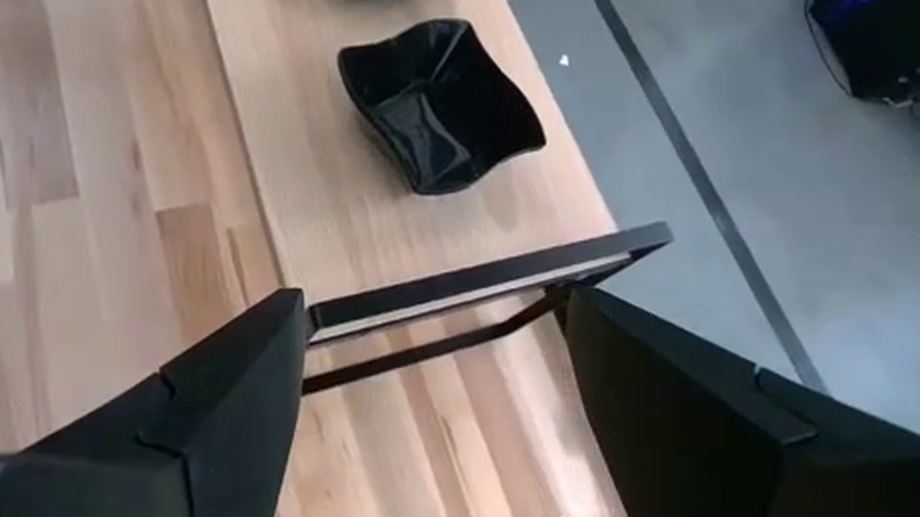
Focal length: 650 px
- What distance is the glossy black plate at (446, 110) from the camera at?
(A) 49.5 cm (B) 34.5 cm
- B
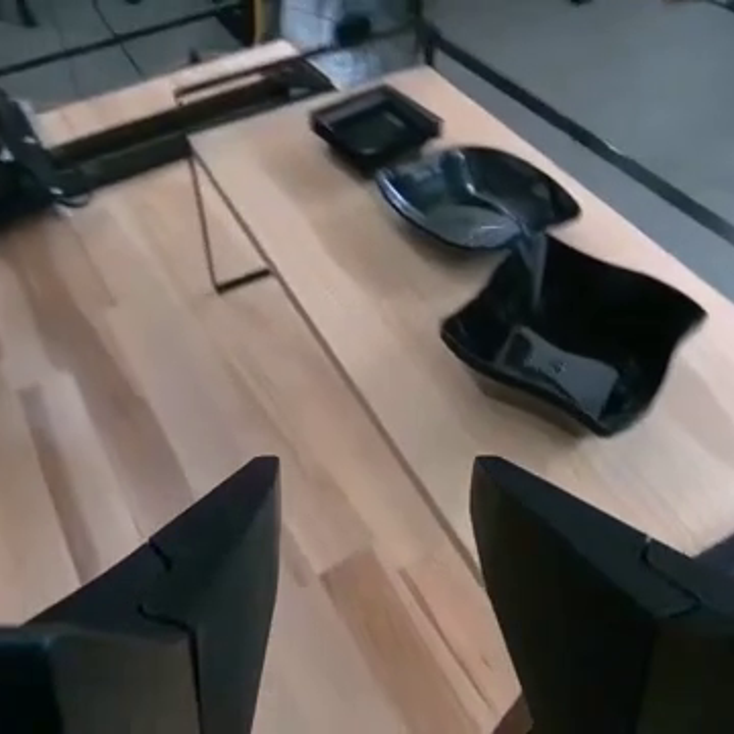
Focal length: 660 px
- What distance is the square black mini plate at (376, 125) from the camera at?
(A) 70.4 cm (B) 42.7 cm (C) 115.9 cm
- B
